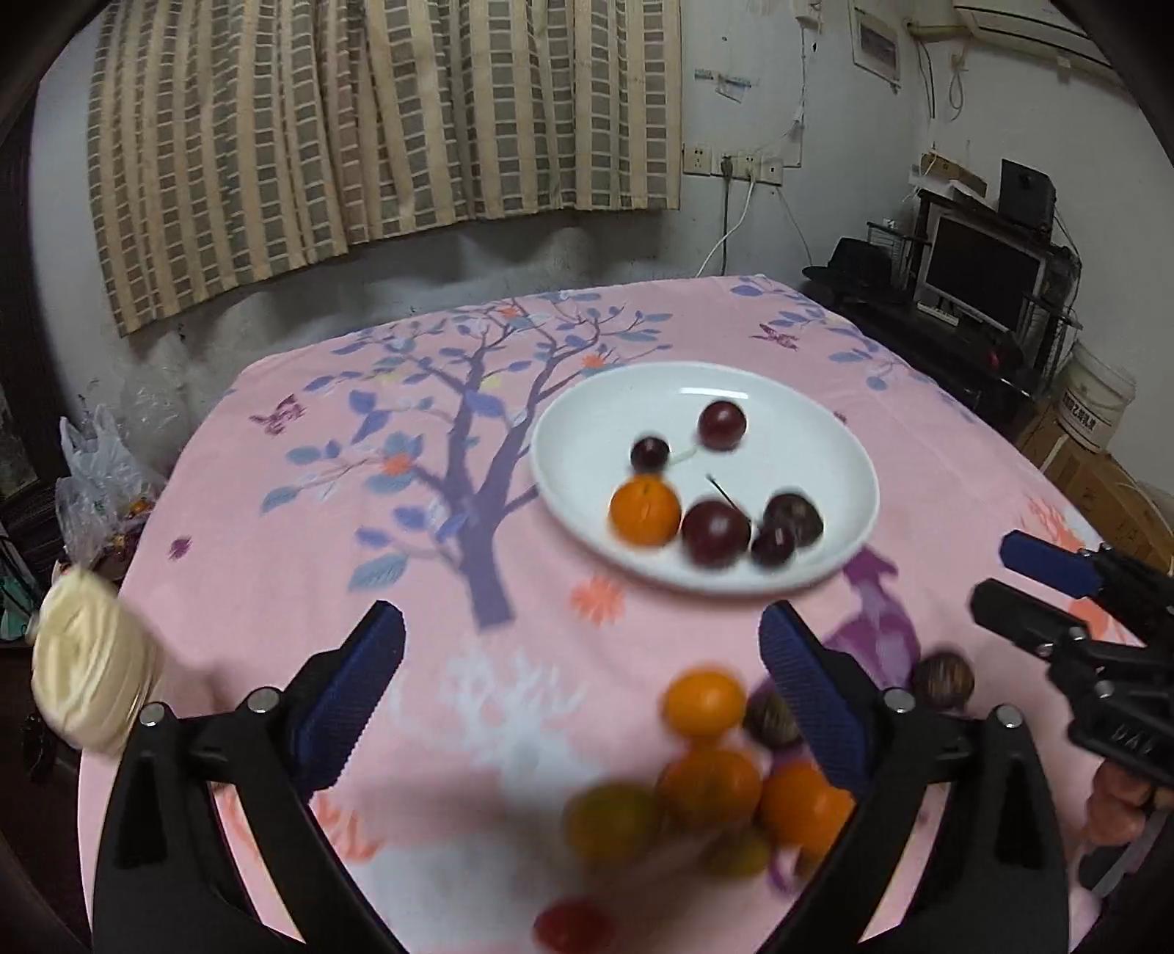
width across the smaller orange fruit at column 646, row 508 ... 1.7 inches
the smaller orange fruit at column 646, row 508 / the dark cherry at column 723, row 422 distance ... 4.6 inches
the smaller orange fruit at column 646, row 508 camera depth ... 10.2 inches
estimated depth of the white plate ... 13.8 inches
